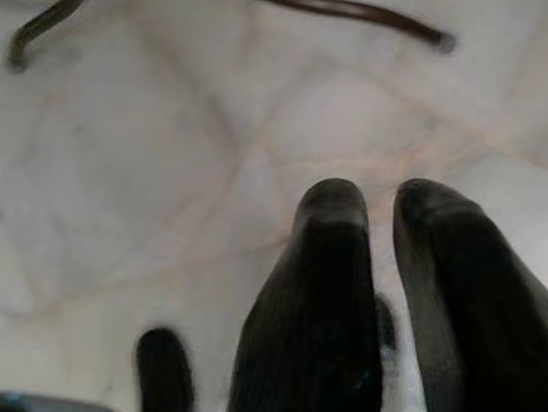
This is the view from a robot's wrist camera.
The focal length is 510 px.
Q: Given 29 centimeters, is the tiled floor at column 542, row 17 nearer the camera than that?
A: nope
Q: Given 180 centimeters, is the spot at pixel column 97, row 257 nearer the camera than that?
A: yep
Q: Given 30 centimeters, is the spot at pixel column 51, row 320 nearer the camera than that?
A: nope
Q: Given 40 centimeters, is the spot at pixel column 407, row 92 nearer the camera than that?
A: nope
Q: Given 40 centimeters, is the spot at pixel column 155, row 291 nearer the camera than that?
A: nope
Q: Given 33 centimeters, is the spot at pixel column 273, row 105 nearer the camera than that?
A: nope
